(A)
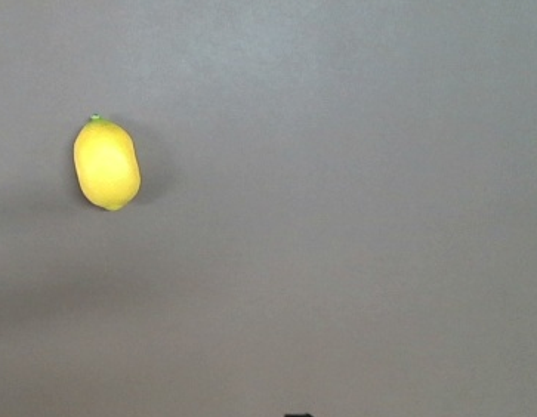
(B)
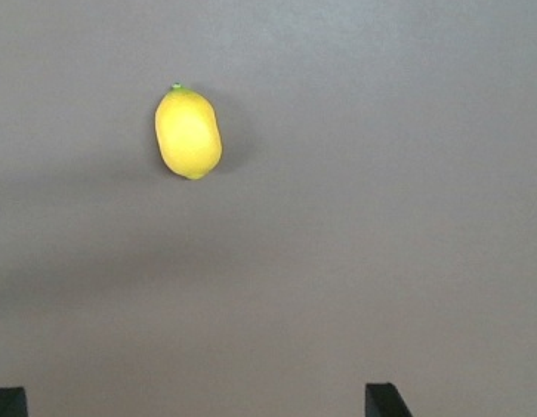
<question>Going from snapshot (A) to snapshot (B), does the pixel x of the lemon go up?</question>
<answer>yes</answer>
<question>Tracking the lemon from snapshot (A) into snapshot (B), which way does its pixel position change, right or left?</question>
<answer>right</answer>
